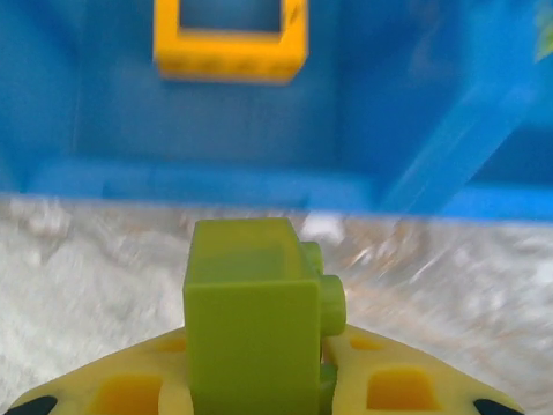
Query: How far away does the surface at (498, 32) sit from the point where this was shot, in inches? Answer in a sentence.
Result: From the viewpoint of this photo, the surface at (498, 32) is 4.8 inches away.
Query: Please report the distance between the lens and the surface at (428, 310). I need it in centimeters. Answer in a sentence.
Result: The distance between the lens and the surface at (428, 310) is 24.2 centimeters.
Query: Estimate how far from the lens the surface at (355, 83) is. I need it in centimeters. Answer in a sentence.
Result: The distance between the lens and the surface at (355, 83) is 20.4 centimeters.
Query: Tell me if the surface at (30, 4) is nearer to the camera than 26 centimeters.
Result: yes
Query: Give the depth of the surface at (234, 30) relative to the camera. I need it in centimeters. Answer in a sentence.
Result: In camera coordinates, the surface at (234, 30) has a depth of 21.5 centimeters.
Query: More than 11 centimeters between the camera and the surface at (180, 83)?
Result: yes
